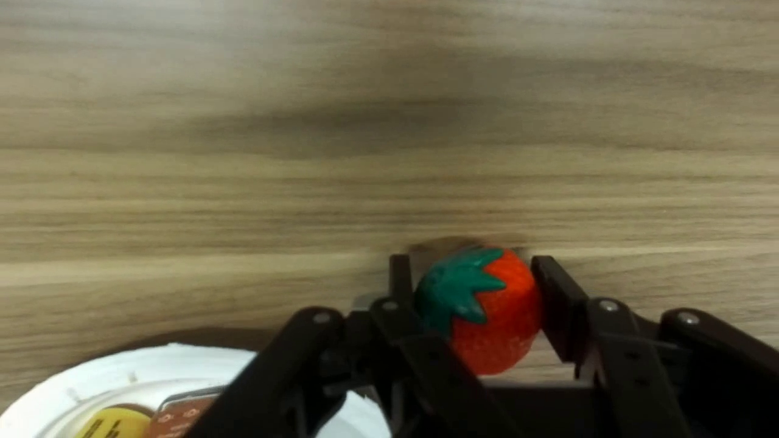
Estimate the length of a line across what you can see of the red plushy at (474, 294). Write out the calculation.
True span ≈ 4.1 cm
Edges: (439, 260), (530, 347)
Span in the image = sqrt((530 - 439)^2 + (347 - 260)^2) = 126 px
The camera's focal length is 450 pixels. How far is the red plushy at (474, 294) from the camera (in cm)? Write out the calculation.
Distance from the camera = focal length * true span / span in the image = 450 * 4.1 / 126 = 14.6 cm
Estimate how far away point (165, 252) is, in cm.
17.6
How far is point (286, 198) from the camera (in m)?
0.17
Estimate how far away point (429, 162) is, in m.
0.17
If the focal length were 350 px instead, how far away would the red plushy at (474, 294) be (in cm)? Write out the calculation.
Distance from the camera = focal length * true span / span in the image = 350 * 4.1 / 126 = 11.4 cm
